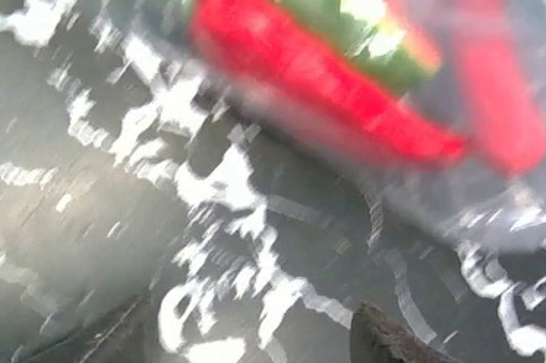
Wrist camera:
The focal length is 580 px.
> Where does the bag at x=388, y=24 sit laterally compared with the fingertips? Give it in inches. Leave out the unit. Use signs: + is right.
+2
